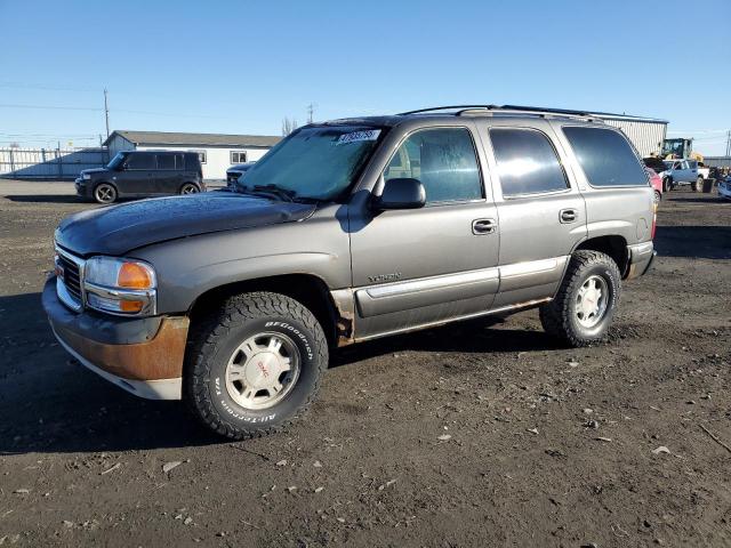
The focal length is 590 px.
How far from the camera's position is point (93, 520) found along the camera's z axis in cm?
266

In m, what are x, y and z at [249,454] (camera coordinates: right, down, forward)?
(-0.65, 1.01, 3.27)

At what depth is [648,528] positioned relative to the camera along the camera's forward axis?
2.64 metres

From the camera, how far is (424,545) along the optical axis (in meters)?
2.51

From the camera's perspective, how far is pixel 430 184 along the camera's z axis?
13.4 feet

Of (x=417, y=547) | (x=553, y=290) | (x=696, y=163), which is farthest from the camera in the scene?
(x=696, y=163)

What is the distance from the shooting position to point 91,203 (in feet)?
67.2

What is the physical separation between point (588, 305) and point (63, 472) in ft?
13.7

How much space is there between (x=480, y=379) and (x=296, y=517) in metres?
2.09

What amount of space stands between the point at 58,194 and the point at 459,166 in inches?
969

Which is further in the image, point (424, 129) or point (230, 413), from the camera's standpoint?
point (424, 129)

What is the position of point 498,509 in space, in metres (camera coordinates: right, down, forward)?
(0.63, 1.11, 2.76)

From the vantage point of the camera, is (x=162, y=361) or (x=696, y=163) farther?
(x=696, y=163)

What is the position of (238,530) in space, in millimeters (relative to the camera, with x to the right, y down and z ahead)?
(-564, 1136, 2598)

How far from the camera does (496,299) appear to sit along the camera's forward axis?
14.6ft

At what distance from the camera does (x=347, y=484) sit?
2977mm

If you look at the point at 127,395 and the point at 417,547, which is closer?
the point at 417,547

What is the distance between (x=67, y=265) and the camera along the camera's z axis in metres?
3.59

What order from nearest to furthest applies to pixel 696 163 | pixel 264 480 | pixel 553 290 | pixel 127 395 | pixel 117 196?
pixel 264 480
pixel 127 395
pixel 553 290
pixel 117 196
pixel 696 163

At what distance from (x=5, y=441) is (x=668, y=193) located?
34059 mm

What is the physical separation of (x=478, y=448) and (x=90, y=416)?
93.8 inches

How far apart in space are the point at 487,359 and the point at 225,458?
2.43m

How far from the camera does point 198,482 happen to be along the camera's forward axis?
2.98m
